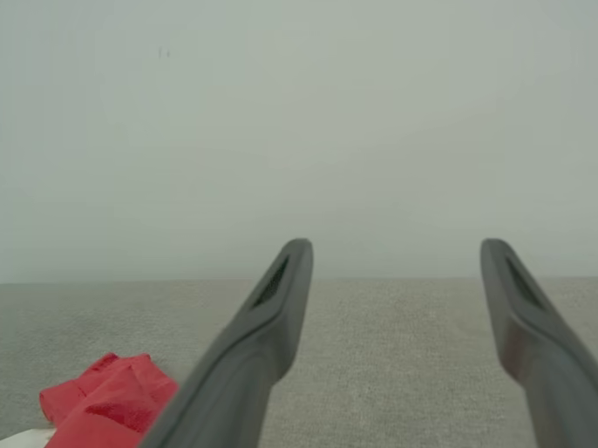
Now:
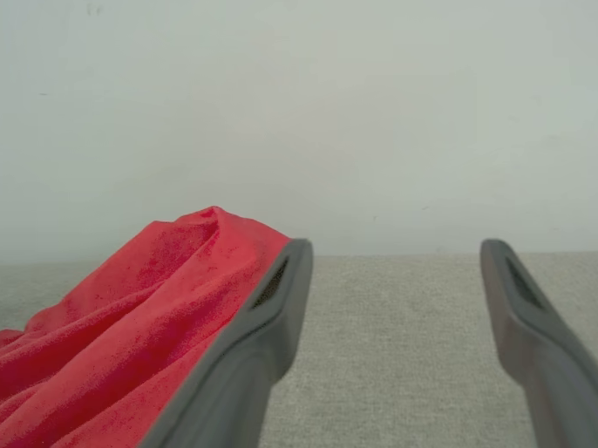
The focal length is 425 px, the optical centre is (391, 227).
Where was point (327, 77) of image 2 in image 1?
[373, 112]
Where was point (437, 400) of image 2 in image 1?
[488, 412]
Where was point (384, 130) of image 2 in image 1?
[426, 160]
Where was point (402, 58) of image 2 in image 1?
[443, 94]
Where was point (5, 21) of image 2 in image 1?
[85, 63]
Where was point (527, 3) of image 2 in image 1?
[562, 43]
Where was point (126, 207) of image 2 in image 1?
[185, 230]
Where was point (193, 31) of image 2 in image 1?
[253, 72]
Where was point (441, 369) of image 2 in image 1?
[490, 383]
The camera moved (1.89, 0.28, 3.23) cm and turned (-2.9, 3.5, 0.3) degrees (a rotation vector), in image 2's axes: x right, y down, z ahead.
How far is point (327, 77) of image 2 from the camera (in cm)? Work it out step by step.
Match in image 1: (373, 112)
Lens distortion: small
With the camera's turn undone = (373, 112) rotated by (2.9, -3.5, -0.3) degrees = (346, 88)
Shift in x = 346 - 327 = 19 px
Pixels from centre = 346 - 391 = -45 px
Depth = (focal length * move right - pixels from centre * move ahead) / shift = (425 * 1.89 - (-45) * 3.23) / 19 = (803.25 - (-145.35)) / 19 = 948.6 / 19 = 49.9 cm
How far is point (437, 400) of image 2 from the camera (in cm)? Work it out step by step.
Match in image 1: (488, 412)
Lens distortion: small
With the camera's turn undone = (488, 412) rotated by (2.9, -3.5, -0.3) degrees = (460, 385)
Shift in x = 460 - 437 = 23 px
Pixels from centre = 460 - 391 = 69 px
Depth = (focal length * move right - pixels from centre * move ahead) / shift = (425 * 1.89 - 69 * 3.23) / 23 = (803.25 - 222.87) / 23 = 580.38 / 23 = 25.2 cm
